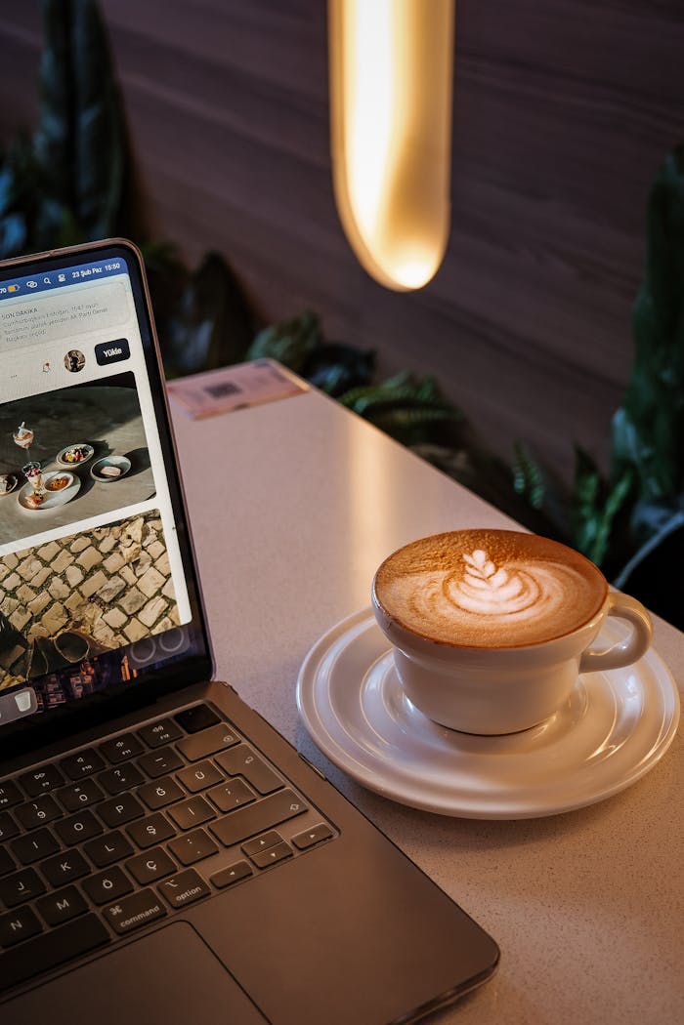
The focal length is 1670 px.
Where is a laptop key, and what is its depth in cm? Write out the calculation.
Pixel: (257, 817)
Opposite edges: (214, 836), (301, 799)
Apparent span = sqrt((301 - 214)^2 + (836 - 799)^2) = 95 px
True span ≈ 3.9 cm
Distance = focal length * true span / apparent span = 1670 * 3.9 / 95 = 68.6 cm
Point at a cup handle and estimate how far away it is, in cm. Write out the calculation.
Pixel: (628, 642)
Opposite edges: (593, 672), (641, 603)
Apparent span = sqrt((641 - 593)^2 + (672 - 603)^2) = 84 px
True span ≈ 3.7 cm
Distance = focal length * true span / apparent span = 1670 * 3.7 / 84 = 73.6 cm
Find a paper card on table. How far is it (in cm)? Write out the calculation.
Pixel: (234, 388)
Opposite edges: (171, 396), (305, 383)
Apparent span = sqrt((305 - 171)^2 + (396 - 383)^2) = 135 px
True span ≈ 9.1 cm
Distance = focal length * true span / apparent span = 1670 * 9.1 / 135 = 112.6 cm
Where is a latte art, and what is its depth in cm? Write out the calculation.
Pixel: (490, 589)
Opposite edges: (374, 587), (604, 591)
Apparent span = sqrt((604 - 374)^2 + (591 - 587)^2) = 230 px
True span ≈ 10.3 cm
Distance = focal length * true span / apparent span = 1670 * 10.3 / 230 = 74.8 cm
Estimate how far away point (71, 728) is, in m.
0.747
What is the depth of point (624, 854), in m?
0.699
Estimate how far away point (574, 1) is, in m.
1.375
